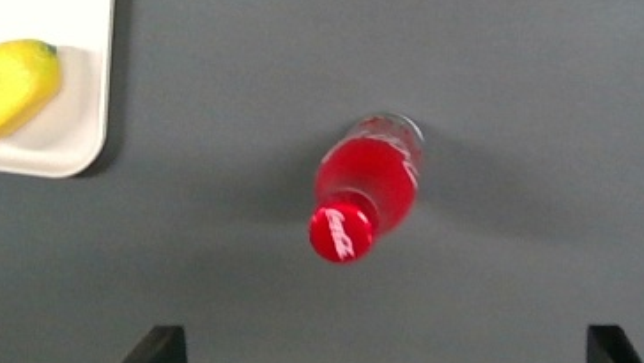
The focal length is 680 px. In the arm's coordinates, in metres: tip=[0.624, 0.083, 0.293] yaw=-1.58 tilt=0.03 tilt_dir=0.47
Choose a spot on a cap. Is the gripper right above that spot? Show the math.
Cap: at (340, 231)
Spot straight below the gripper: (411, 170)
Error right in the image ≈ -0.026 m
Error up in the image ≈ -0.009 m
Image right, in the arm's axes = (cos(yaw), sin(yaw)) = (cos(-1.58), sin(-1.58)) = (-0.009, -1.000)
Image up, in the arm's axes = (-sin(yaw), cos(yaw)) = (1.000, -0.009)
Move = error right · image right + error up · image up = -0.026 · (-0.009, -1.000) + (-0.009) · (1.000, -0.009) = (-0.009, 0.026) m
Target = tip + move = (0.624, 0.083) + (-0.009, 0.026) = (0.615, 0.109) m
Distance to move = √((-0.009)² + 0.026²) = 0.028 m
Lined up (within 0.02 m)? 0.028 ≥ 0.02, so no
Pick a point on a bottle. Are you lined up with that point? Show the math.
Bottle: at (368, 174)
Spot straight below the gripper: (411, 170)
Error right in the image ≈ -0.018 m
Error up in the image ≈ 0.006 m
Image right, in the arm's axes = (cos(yaw), sin(yaw)) = (cos(-1.58), sin(-1.58)) = (-0.009, -1.000)
Image up, in the arm's axes = (-sin(yaw), cos(yaw)) = (1.000, -0.009)
Move = error right · image right + error up · image up = -0.018 · (-0.009, -1.000) + 0.006 · (1.000, -0.009) = (0.006, 0.018) m
Target = tip + move = (0.624, 0.083) + (0.006, 0.018) = (0.630, 0.101) m
Distance to move = √(0.006² + 0.018²) = 0.019 m
Lined up (within 0.02 m)? 0.019 < 0.02, so yes
